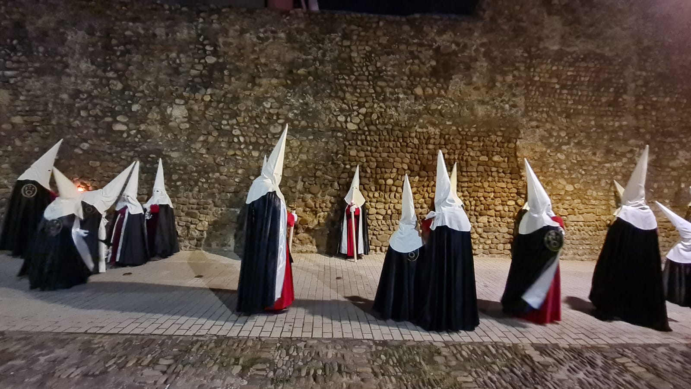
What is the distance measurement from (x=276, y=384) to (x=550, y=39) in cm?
1032

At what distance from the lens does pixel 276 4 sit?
10.5 m

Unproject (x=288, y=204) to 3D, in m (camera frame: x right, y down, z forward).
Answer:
(-1.42, 0.25, 8.91)

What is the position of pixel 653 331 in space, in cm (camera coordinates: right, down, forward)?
(369, 164, 427)

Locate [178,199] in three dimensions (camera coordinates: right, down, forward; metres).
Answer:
(-4.07, 0.11, 8.67)

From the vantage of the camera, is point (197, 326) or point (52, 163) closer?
point (197, 326)

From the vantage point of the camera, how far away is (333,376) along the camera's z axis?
2.99 m

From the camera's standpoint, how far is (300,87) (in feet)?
29.3

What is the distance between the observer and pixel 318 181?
29.3 feet

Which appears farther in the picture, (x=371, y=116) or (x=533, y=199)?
(x=371, y=116)

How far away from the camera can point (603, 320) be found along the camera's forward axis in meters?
4.60

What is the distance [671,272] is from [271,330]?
601 cm

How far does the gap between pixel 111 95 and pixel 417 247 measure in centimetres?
838

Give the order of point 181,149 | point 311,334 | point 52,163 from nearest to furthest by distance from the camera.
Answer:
point 311,334 → point 52,163 → point 181,149

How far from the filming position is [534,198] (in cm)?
440

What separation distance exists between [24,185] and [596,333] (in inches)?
393

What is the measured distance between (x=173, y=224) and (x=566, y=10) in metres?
11.2

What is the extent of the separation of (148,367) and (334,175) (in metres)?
6.40

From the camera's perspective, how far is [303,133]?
8922mm

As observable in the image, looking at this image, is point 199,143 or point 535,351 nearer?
point 535,351

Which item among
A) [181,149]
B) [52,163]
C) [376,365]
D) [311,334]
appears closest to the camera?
[376,365]

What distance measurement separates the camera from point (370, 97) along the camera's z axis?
903 centimetres

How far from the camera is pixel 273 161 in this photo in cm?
432
